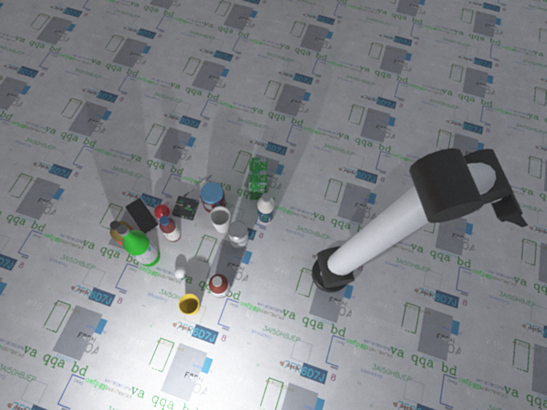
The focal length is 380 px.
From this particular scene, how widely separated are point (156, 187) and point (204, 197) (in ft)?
0.81

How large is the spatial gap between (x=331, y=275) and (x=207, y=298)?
43.7 cm

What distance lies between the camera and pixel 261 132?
5.234ft

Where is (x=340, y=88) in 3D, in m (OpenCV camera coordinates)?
(0.298, -0.516, 1.697)

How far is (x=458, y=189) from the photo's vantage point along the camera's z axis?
68.8 cm

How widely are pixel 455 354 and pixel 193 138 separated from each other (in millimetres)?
1253

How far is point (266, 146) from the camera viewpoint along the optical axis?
1570 mm

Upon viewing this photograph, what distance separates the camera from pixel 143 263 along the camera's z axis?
1.32 metres

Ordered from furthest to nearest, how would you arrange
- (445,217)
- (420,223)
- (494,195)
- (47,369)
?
(47,369), (494,195), (420,223), (445,217)

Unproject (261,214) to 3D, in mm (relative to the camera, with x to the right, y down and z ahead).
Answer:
(-42, 33, 1353)

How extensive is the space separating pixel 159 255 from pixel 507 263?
127.0 centimetres

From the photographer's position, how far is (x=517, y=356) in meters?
1.29

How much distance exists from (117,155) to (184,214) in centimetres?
39.4

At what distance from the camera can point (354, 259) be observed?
1.08 meters

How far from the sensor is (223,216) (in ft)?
4.60

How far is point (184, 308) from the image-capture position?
1285 mm

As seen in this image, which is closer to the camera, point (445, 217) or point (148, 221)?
point (445, 217)

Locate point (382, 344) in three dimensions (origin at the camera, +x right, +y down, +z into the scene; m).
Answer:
(0.368, 0.469, 1.291)

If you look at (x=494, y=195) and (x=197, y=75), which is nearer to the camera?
(x=494, y=195)

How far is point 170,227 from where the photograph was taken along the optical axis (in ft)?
4.23

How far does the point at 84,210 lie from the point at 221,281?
62.6 centimetres

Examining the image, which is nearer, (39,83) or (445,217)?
(445,217)

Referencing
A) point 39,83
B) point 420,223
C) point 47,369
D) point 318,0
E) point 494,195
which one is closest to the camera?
point 420,223
